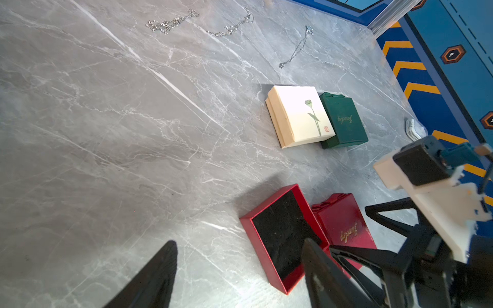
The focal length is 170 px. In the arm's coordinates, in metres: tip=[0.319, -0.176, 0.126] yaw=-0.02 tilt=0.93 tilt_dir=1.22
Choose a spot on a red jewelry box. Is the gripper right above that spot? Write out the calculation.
Red jewelry box: pixel (338, 213)
Spot straight below the gripper: (200, 238)
Error right in the image ≈ 0.191 m
Error up in the image ≈ 0.028 m
Image right, in the arm's axes = (cos(yaw), sin(yaw)) = (cos(-0.02), sin(-0.02)) = (1.000, -0.020)
Image up, in the arm's axes = (-sin(yaw), cos(yaw)) = (0.020, 1.000)
Move = error right · image right + error up · image up = 0.191 · (1.000, -0.020) + 0.028 · (0.020, 1.000) = (0.192, 0.024) m
Goal = tip + move = (0.319, -0.176) + (0.192, 0.024) = (0.511, -0.152) m
Length of the move = √(0.192² + 0.024²) = 0.193 m
Lined up (within 0.02 m)? 0.193 ≥ 0.02, so no
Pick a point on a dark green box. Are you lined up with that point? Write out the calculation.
Dark green box: pixel (339, 107)
Spot straight below the gripper: (200, 238)
Error right in the image ≈ 0.223 m
Error up in the image ≈ 0.197 m
Image right, in the arm's axes = (cos(yaw), sin(yaw)) = (cos(-0.02), sin(-0.02)) = (1.000, -0.020)
Image up, in the arm's axes = (-sin(yaw), cos(yaw)) = (0.020, 1.000)
Move = error right · image right + error up · image up = 0.223 · (1.000, -0.020) + 0.197 · (0.020, 1.000) = (0.227, 0.193) m
Goal = tip + move = (0.319, -0.176) + (0.227, 0.193) = (0.546, 0.017) m
Length of the move = √(0.227² + 0.193²) = 0.298 m
Lined up (within 0.02 m)? 0.298 ≥ 0.02, so no
